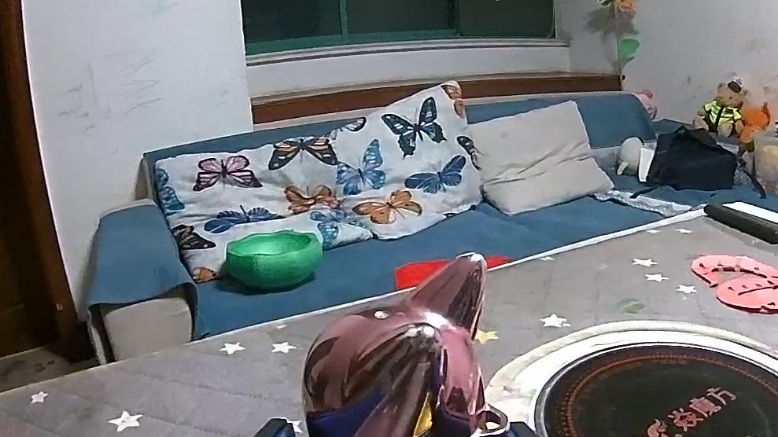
Guess the length of the green bowl. Give it in millimetres. Format: JSON Answer: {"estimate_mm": 265}
Need depth of the green bowl from the camera. Give it in millimetres. Format: JSON Answer: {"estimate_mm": 1432}
What's the as-the-crow-flies distance from the table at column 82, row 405 to the green bowl at column 272, row 260? Give it in millimetres. Format: JSON Answer: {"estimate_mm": 990}
